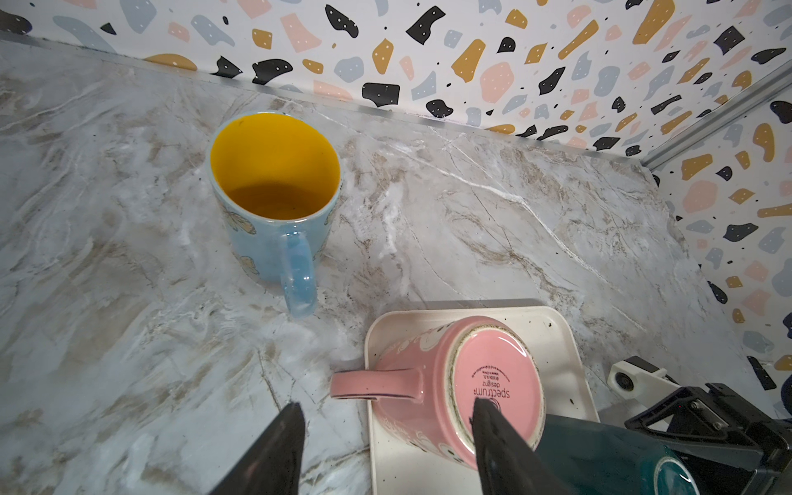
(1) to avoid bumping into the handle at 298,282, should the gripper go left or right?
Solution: right
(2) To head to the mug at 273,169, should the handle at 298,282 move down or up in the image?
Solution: up
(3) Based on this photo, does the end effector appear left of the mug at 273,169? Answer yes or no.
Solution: No
